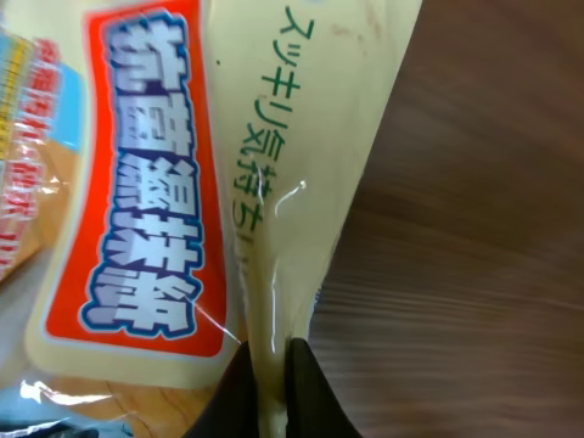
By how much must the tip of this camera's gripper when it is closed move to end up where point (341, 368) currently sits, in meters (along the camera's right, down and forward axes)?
(0.038, 0.068, 0.176)

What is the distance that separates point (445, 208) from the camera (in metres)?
0.261

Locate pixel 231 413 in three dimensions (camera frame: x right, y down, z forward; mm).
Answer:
(-9, 30, 61)

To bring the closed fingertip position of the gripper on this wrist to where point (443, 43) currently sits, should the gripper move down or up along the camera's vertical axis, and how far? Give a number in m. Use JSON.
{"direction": "up", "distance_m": 0.130}

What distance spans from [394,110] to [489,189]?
0.337 feet

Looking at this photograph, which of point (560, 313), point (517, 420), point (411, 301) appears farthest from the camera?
point (517, 420)

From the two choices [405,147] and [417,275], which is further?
[417,275]

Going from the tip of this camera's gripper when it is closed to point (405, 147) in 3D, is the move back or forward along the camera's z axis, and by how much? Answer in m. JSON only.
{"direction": "forward", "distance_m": 0.136}

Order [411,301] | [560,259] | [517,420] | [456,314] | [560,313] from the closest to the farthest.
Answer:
[411,301] < [456,314] < [560,259] < [560,313] < [517,420]

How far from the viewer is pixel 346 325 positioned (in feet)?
0.849

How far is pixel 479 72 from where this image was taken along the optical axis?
235mm

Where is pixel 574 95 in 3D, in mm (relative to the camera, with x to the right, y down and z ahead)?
(195, -85, 278)

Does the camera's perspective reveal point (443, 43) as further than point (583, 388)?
No

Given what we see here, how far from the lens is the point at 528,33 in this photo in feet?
0.790

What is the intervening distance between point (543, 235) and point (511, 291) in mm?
51

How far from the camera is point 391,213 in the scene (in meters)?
0.243

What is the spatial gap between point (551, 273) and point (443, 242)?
14.1 centimetres

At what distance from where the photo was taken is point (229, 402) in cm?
6.4

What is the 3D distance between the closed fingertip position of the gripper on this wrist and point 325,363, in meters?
0.181

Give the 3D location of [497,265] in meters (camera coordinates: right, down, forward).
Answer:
(0.156, 0.036, 0.306)

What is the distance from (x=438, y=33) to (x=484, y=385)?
304 mm

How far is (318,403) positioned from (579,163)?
332 millimetres

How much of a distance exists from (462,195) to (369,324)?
4.16 inches

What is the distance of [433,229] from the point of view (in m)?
0.263

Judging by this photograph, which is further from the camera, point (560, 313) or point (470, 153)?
point (560, 313)

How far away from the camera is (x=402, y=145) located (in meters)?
0.229

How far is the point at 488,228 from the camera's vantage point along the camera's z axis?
0.939ft
